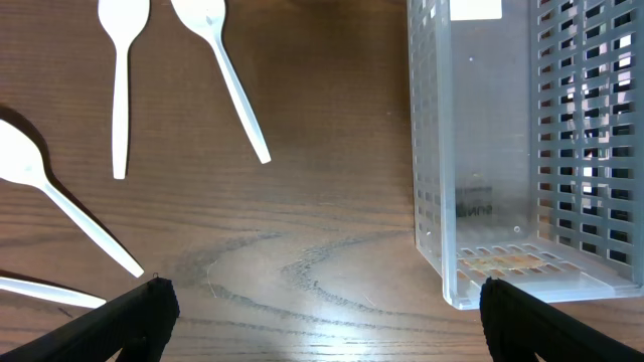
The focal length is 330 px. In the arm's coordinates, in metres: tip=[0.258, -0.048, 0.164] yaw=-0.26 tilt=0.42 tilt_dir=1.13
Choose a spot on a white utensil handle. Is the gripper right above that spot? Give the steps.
White utensil handle: pixel (95, 231)
Spot straight below the gripper: (306, 213)
Gap right in the image ≈ -0.172 m
Gap up in the image ≈ -0.016 m
Image right, in the arm's axes = (cos(yaw), sin(yaw)) = (cos(-0.26), sin(-0.26)) = (0.966, -0.257)
Image up, in the arm's axes = (-sin(yaw), cos(yaw)) = (0.257, 0.966)
Move = gap right × image right + gap up × image up = -0.172 × (0.966, -0.257) + (-0.016) × (0.257, 0.966) = (-0.170, 0.029) m
Target = tip + move = (0.258, -0.048) + (-0.170, 0.029) = (0.088, -0.019) m
Length of the move = √((-0.170)² + 0.029²) = 0.172 m
Lined up (within 0.02 m)? 0.172 ≥ 0.02, so no
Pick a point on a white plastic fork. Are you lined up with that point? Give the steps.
White plastic fork: pixel (126, 23)
Spot straight below the gripper: (306, 213)
Gap right in the image ≈ -0.142 m
Gap up in the image ≈ 0.149 m
Image right, in the arm's axes = (cos(yaw), sin(yaw)) = (cos(-0.26), sin(-0.26)) = (0.966, -0.257)
Image up, in the arm's axes = (-sin(yaw), cos(yaw)) = (0.257, 0.966)
Move = gap right × image right + gap up × image up = -0.142 × (0.966, -0.257) + 0.149 × (0.257, 0.966) = (-0.099, 0.180) m
Target = tip + move = (0.258, -0.048) + (-0.099, 0.180) = (0.159, 0.132) m
Length of the move = √((-0.099)² + 0.180²) = 0.205 m
Lined up (within 0.02 m)? 0.205 ≥ 0.02, so no
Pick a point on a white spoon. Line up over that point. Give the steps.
White spoon: pixel (21, 159)
Spot straight below the gripper: (306, 213)
Gap right in the image ≈ -0.221 m
Gap up in the image ≈ 0.043 m
Image right, in the arm's axes = (cos(yaw), sin(yaw)) = (cos(-0.26), sin(-0.26)) = (0.966, -0.257)
Image up, in the arm's axes = (-sin(yaw), cos(yaw)) = (0.257, 0.966)
Move = gap right × image right + gap up × image up = -0.221 × (0.966, -0.257) + 0.043 × (0.257, 0.966) = (-0.202, 0.098) m
Target = tip + move = (0.258, -0.048) + (-0.202, 0.098) = (0.056, 0.050) m
Length of the move = √((-0.202)² + 0.098²) = 0.225 m
Lined up already (within 0.02 m)? 0.225 ≥ 0.02, so no
